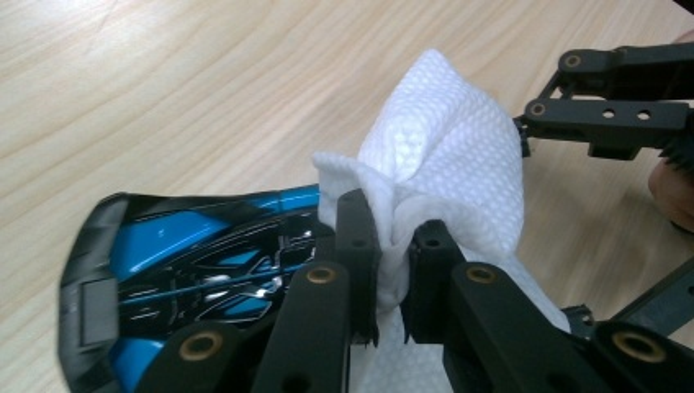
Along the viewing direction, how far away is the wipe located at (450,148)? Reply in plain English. From where the picture was taken, the wipe located at (450,148) is about 10.7 centimeters away.
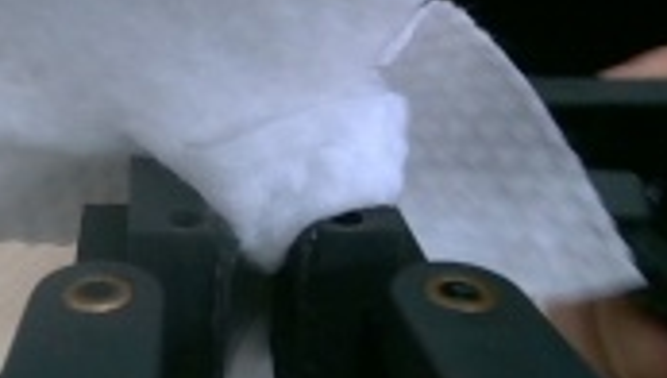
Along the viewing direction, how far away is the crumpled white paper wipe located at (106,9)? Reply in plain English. From where the picture was taken, the crumpled white paper wipe located at (106,9) is about 9.0 centimeters away.
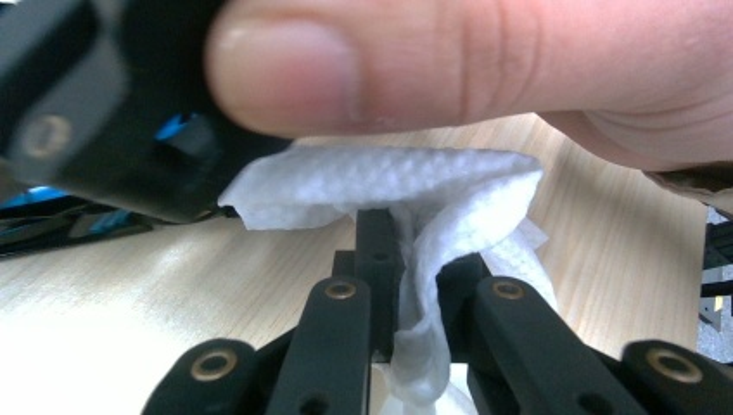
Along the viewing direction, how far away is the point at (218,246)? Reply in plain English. From where the picture was taken, the point at (218,246) is about 11.5 centimeters away.
